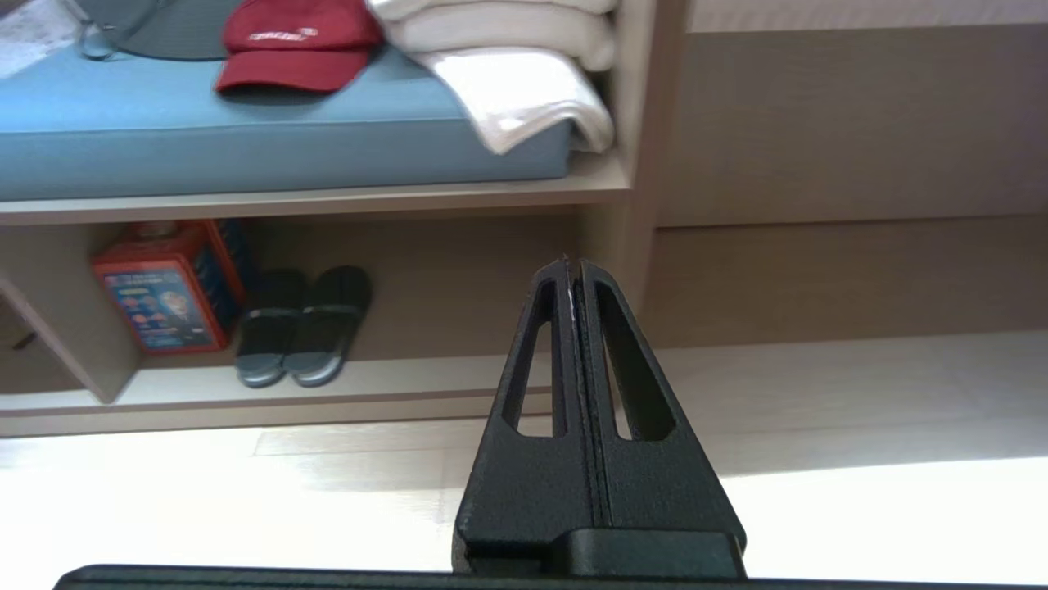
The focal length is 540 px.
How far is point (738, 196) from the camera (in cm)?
123.9
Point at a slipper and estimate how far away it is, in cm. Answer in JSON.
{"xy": [340, 292], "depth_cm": 97.4}
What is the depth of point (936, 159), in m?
1.190
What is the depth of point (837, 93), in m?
1.091
